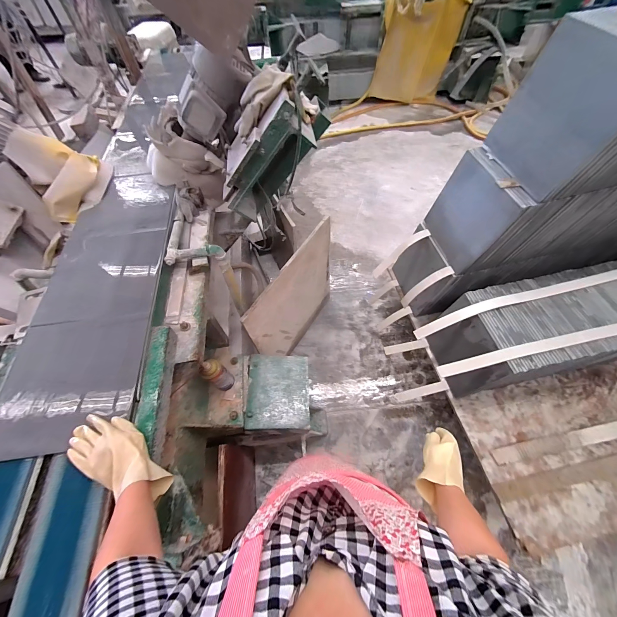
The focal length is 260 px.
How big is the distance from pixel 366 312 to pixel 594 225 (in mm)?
1031

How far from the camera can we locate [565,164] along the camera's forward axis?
74.0 cm

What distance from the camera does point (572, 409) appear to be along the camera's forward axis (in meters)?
1.26

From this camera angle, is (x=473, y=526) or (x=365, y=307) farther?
(x=365, y=307)

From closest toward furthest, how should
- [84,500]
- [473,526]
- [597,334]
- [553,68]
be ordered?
[473,526] < [84,500] < [553,68] < [597,334]

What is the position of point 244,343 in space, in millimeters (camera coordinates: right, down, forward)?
(-287, 156, 1191)

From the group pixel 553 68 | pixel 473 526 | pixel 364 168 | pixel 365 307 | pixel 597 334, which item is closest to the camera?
pixel 473 526

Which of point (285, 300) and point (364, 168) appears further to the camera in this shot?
point (364, 168)

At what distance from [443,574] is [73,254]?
1.03 metres

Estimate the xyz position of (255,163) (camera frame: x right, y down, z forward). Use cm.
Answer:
(-13.9, -38.2, 69.6)

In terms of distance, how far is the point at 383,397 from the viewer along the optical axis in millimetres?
1400

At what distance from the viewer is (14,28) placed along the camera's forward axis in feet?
4.99

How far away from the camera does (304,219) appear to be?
194.8 cm

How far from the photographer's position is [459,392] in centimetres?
115.7

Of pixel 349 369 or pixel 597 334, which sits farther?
pixel 349 369

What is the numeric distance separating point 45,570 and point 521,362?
4.344ft

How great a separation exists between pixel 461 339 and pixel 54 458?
1.31 metres

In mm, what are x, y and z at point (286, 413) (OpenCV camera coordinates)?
(-78, 380, 954)

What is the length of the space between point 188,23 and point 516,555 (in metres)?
2.01

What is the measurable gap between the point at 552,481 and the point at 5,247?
6.856 feet

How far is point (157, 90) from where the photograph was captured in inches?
75.80

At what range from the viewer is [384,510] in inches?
11.01

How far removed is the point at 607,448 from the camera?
1.18 m
